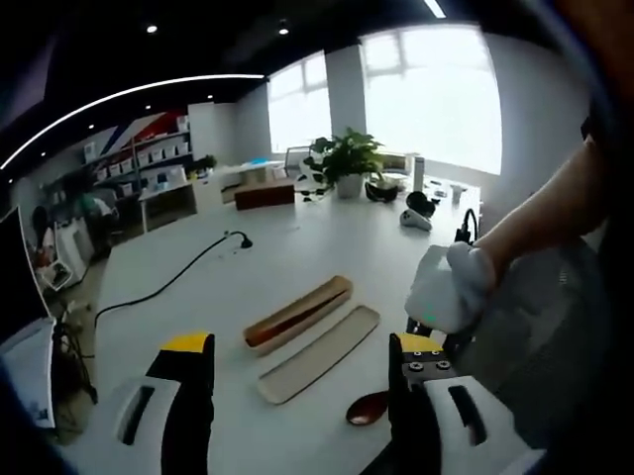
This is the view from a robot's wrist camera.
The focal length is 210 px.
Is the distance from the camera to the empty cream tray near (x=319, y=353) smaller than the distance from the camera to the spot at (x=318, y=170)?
Yep.

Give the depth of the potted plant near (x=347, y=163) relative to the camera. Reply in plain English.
The potted plant near (x=347, y=163) lies at roughly 980 mm from the camera.

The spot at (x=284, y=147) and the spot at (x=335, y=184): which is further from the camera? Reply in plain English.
Between the spot at (x=284, y=147) and the spot at (x=335, y=184), the more distant from the lens is the spot at (x=284, y=147).

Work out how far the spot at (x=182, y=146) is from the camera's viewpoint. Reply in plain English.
The distance from the camera to the spot at (x=182, y=146) is 4475 mm.

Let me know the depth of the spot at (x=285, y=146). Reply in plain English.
Looking through the camera, the spot at (x=285, y=146) is about 4068 mm away.

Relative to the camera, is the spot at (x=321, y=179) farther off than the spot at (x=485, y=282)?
Yep.

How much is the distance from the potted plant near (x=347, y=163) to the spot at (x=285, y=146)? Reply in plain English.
Measured point to point, the potted plant near (x=347, y=163) and the spot at (x=285, y=146) are 3522 mm apart.

